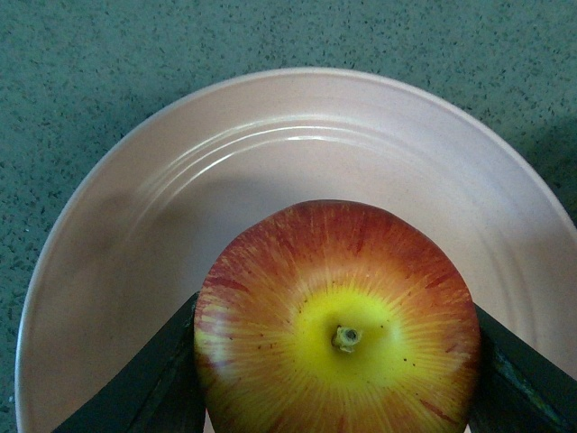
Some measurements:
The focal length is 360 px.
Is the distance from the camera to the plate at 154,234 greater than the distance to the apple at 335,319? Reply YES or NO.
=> YES.
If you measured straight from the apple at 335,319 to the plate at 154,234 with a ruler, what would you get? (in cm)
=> 9.8 centimeters.
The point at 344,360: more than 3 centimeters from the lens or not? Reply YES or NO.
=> YES.
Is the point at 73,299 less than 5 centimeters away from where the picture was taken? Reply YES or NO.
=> NO.
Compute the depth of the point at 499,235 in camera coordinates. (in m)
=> 0.148 meters.
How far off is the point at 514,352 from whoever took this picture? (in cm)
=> 7.3 centimeters.
